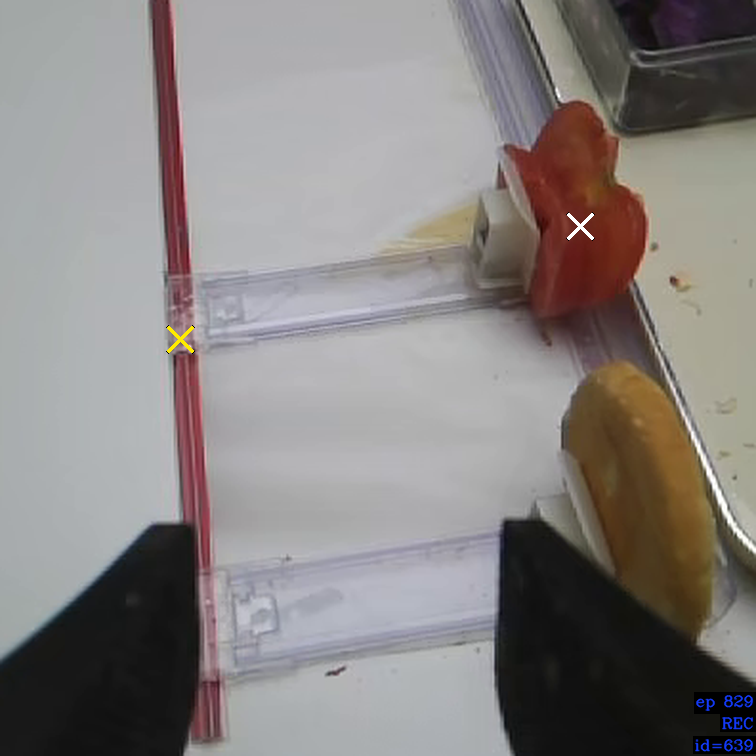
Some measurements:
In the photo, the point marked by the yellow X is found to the left of the gripper.
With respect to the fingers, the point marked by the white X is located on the right.
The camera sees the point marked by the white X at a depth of 358mm.
